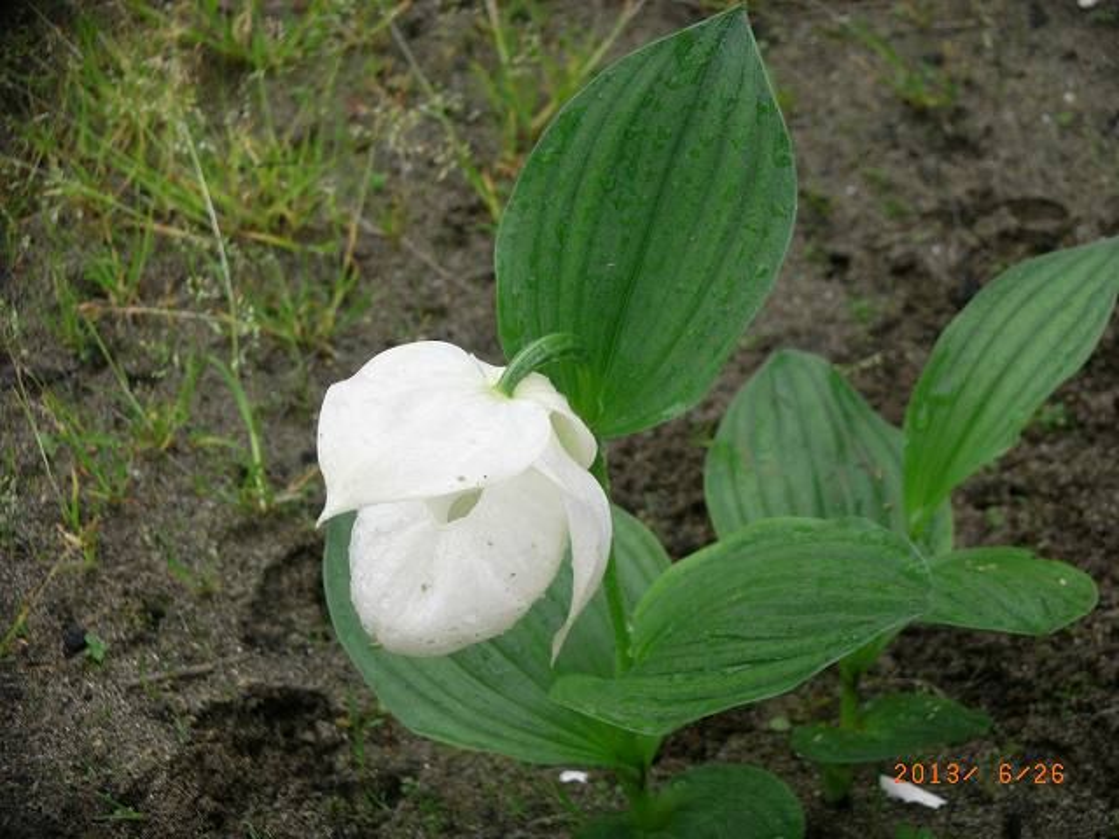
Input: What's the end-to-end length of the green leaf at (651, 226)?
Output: 13.3 cm, roughly.
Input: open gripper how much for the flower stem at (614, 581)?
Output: Best guess: 0.6 cm.
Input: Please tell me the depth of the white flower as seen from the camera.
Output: Around 57.4 cm.
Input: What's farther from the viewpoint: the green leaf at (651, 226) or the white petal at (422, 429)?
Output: My answer is the green leaf.
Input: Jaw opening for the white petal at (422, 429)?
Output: Maybe 4.1 cm.
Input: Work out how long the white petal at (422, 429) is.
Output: It comes to about 6.1 cm.
